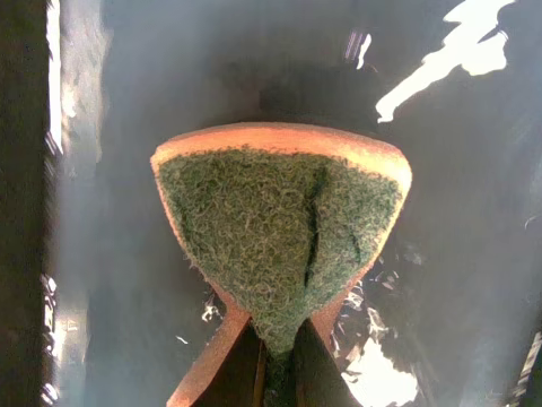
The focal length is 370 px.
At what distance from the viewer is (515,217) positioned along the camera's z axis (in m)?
0.11

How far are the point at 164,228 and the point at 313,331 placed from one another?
7.0 centimetres

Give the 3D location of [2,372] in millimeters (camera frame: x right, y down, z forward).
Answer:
(-95, 60, 131)

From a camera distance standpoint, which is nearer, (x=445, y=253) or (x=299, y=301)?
(x=299, y=301)

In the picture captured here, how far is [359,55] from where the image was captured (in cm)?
10.8

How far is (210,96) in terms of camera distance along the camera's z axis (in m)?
0.12

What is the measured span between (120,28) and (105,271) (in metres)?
0.08

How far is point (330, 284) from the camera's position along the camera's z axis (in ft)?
0.27

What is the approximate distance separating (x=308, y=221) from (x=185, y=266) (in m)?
0.07

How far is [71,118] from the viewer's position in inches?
4.90

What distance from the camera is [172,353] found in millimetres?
140

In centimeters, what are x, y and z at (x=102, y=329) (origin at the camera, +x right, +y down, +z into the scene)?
(-6.5, 4.9, 14.2)

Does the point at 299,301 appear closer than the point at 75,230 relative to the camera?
Yes

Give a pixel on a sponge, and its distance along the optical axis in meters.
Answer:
(282,221), 0.079 meters

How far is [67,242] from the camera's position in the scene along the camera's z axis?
13.6 cm

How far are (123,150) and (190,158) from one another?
54 millimetres

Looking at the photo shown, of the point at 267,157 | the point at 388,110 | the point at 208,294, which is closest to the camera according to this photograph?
the point at 267,157

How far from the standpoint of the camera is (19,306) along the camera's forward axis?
5.14 inches
